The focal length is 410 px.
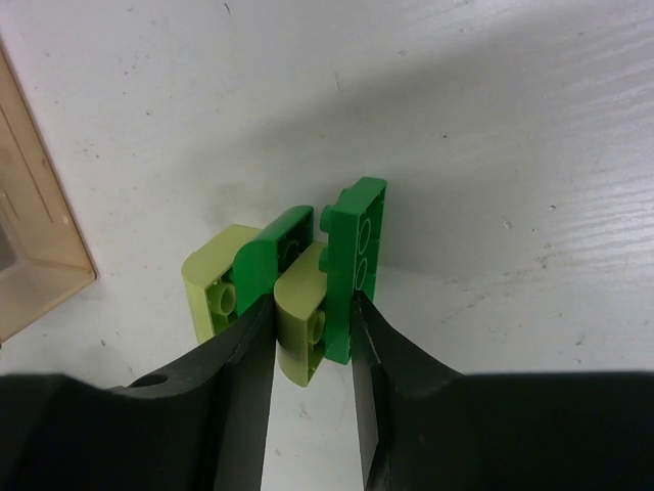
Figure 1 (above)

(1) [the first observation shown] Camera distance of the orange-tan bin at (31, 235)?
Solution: 24.5 centimeters
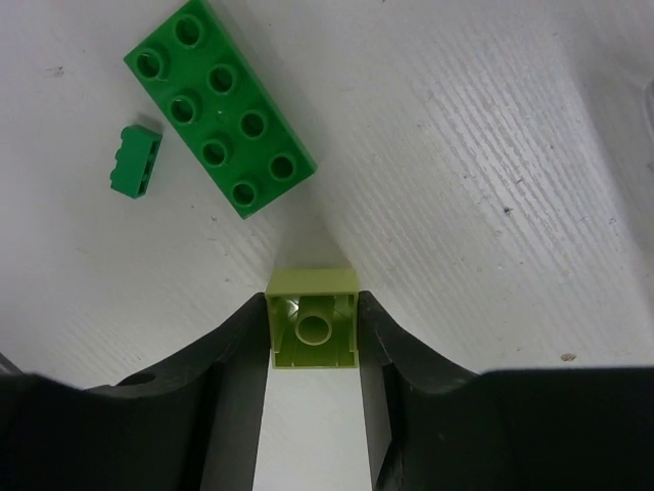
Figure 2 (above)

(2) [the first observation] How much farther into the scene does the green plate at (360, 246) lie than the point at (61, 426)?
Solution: 9.7 centimeters
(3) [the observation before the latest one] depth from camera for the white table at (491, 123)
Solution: 12.2 centimeters
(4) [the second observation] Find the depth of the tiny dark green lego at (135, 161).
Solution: 13.9 centimeters
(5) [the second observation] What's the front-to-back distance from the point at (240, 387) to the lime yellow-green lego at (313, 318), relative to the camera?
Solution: 4.9 centimeters
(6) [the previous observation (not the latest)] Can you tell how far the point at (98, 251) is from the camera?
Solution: 23.0 centimeters
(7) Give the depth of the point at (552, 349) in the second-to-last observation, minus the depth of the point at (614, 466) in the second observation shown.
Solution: 12.1 centimeters
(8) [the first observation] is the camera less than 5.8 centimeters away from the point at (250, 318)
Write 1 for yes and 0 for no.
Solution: 0
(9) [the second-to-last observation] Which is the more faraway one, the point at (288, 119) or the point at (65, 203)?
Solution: the point at (65, 203)
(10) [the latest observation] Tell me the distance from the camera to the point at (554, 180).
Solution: 13.9 centimeters
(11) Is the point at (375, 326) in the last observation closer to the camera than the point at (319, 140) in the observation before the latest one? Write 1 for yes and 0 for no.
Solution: 1
